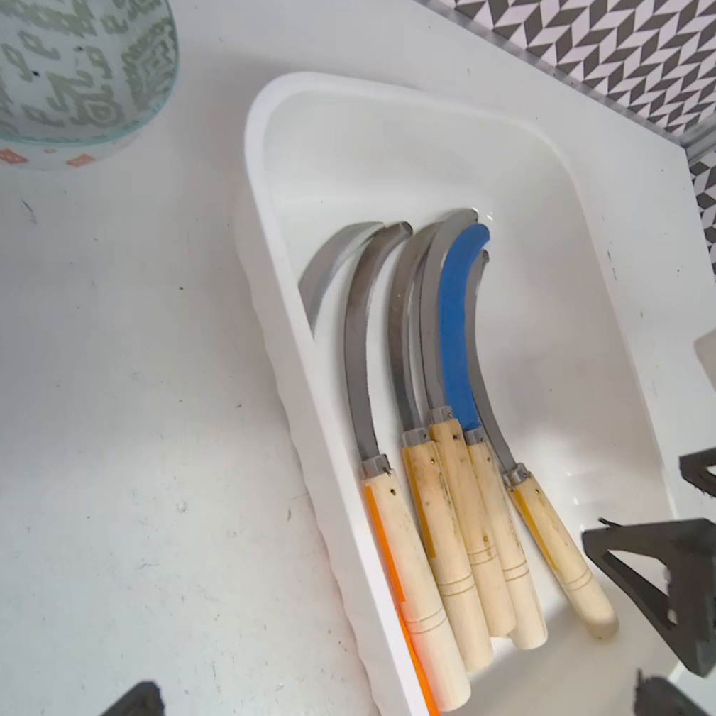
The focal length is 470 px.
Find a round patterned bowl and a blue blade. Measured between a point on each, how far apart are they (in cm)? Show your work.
Round patterned bowl: pixel (26, 59), depth ~ 20.6 cm
Blue blade: pixel (466, 248), depth ~ 35.5 cm
Gap in the image plane ~ 22.1 cm
Depth gap = 35.5 - 20.6 = 14.9 cm
Straight-line distance = sqrt(gap in the image plane**2 + depth gap**2) = sqrt(22.1**2 + 14.9**2) = 26.7 cm
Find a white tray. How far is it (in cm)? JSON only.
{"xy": [358, 151], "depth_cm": 29.0}
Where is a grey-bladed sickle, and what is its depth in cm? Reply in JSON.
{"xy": [338, 248], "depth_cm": 30.6}
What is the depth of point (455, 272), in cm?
34.7
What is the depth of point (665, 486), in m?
0.346
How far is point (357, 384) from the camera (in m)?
0.289
